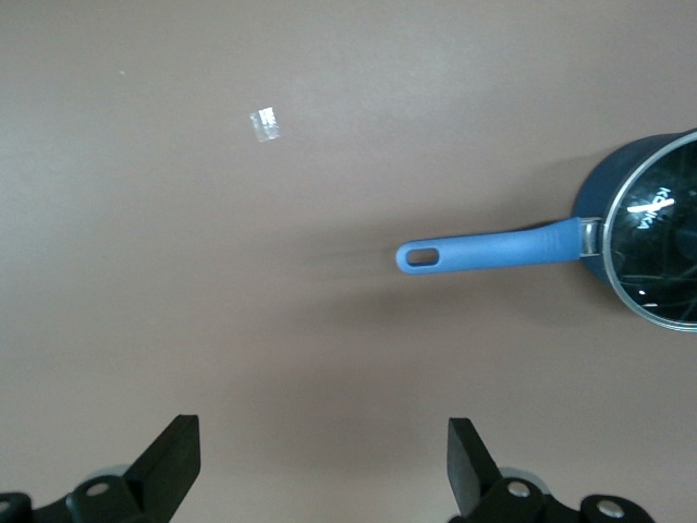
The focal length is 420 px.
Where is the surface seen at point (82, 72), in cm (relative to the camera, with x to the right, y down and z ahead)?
(-28.6, -20.5, 44.3)

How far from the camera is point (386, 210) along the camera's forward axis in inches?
17.66

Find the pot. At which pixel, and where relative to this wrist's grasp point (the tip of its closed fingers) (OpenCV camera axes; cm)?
[648,245], offset (27.0, -8.0, 20.3)

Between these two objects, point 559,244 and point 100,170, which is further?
point 100,170

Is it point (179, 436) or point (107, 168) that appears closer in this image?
point (179, 436)

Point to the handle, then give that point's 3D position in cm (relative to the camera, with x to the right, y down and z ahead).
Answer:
(490, 248), at (11.7, -1.4, 35.5)

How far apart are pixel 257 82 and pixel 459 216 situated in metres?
0.249

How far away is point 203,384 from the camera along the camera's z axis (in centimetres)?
52.5

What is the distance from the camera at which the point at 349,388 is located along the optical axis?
0.506 m

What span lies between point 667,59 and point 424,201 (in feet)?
0.834

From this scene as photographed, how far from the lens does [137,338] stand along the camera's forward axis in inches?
20.40

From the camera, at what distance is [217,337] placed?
50.6 cm

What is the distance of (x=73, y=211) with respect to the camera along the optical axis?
48.4 centimetres

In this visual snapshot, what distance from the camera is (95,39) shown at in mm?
433

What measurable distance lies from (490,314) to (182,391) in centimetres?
38.8

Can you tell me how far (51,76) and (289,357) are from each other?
401 millimetres

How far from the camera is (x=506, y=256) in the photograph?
1.172ft

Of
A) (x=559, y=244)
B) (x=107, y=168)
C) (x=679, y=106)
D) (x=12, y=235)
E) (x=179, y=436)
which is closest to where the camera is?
(x=179, y=436)

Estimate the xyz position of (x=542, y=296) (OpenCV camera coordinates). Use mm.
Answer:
(207, 33, 455)
